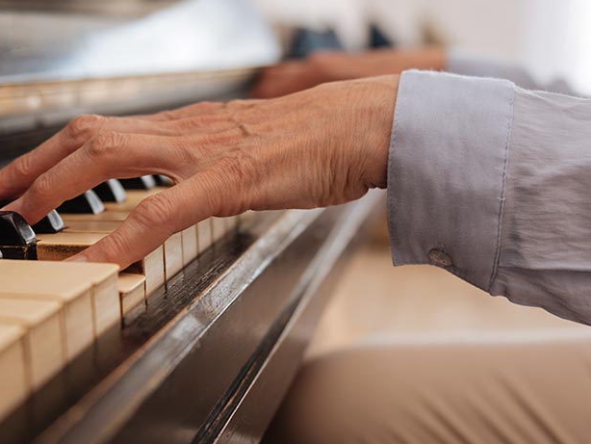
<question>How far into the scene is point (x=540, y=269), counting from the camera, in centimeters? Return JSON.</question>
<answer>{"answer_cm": 38}</answer>
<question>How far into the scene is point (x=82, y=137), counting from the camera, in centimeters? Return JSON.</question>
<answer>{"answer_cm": 39}</answer>
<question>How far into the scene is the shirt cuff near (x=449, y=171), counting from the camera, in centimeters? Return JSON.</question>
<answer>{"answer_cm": 39}</answer>
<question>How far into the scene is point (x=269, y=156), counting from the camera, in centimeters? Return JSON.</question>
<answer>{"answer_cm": 38}</answer>
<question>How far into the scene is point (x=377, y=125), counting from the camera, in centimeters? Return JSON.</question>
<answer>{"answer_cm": 40}</answer>
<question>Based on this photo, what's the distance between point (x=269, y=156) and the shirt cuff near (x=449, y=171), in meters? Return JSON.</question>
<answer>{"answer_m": 0.08}</answer>
